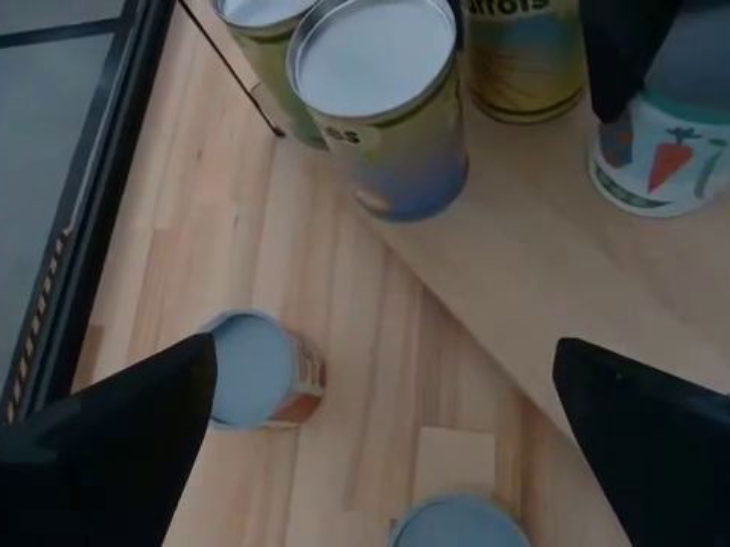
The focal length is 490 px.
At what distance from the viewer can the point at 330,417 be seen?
294mm

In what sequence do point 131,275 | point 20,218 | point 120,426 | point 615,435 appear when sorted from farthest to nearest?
point 20,218 > point 131,275 > point 615,435 > point 120,426

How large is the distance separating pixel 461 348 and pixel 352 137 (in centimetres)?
14.5

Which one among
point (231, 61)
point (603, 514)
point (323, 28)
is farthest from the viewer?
point (231, 61)

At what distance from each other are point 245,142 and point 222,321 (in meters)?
0.17

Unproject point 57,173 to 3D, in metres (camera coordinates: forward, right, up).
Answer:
(1.714, -1.097, 0.355)

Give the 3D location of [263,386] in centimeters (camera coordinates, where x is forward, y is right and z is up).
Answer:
(25.4, -5.3, -5.9)

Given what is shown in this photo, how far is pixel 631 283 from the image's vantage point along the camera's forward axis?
234 millimetres

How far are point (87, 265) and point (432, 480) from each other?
11.37 inches

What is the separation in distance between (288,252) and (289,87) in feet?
0.41

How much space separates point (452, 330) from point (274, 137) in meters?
0.20

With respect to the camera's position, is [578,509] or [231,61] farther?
[231,61]

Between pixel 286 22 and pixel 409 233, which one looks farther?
pixel 409 233

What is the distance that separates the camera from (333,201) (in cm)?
34.1

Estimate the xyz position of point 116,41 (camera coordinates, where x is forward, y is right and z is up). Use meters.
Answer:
(1.880, -0.966, 0.901)

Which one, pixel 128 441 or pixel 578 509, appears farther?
pixel 578 509

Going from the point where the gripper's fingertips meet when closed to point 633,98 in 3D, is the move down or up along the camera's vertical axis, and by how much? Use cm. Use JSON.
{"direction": "up", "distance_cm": 8.4}

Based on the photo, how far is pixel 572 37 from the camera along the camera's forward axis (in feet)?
0.71

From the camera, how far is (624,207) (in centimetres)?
24.4

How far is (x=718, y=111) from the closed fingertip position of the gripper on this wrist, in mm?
146

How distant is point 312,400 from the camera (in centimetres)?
28.5

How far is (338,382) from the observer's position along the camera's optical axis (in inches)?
11.79

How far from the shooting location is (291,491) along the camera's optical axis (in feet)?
0.94

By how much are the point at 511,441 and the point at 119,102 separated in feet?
1.28

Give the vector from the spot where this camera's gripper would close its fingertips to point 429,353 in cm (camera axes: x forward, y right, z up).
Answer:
(18.2, 3.1, -2.7)

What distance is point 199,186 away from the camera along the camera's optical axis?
0.38 meters

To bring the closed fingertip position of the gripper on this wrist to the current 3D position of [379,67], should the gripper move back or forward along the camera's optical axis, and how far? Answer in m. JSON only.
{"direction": "forward", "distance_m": 0.084}
